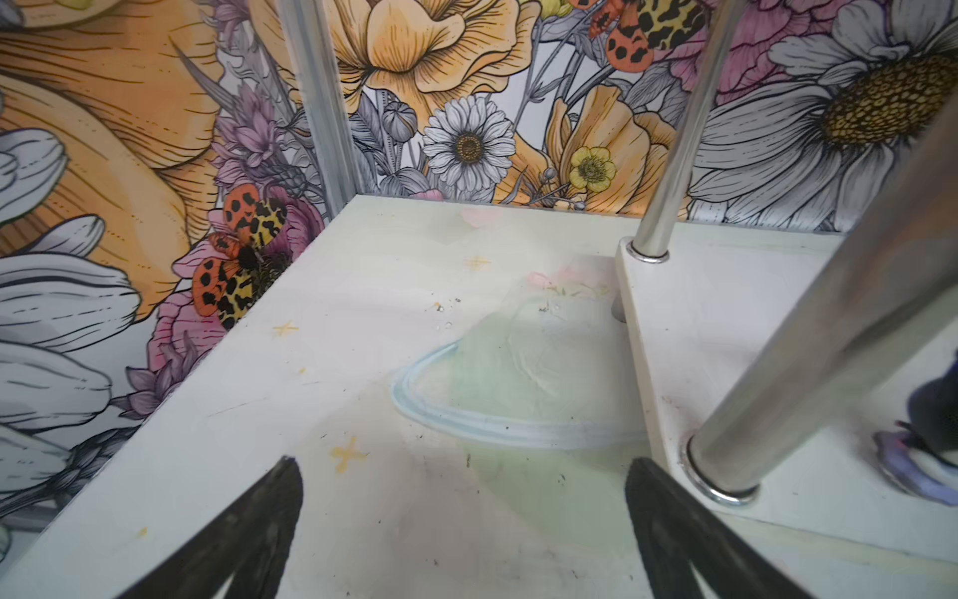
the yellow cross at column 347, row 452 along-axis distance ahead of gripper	9 centimetres
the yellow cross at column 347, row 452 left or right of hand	Left
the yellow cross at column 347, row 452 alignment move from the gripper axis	Left: 8 centimetres, down: 10 centimetres
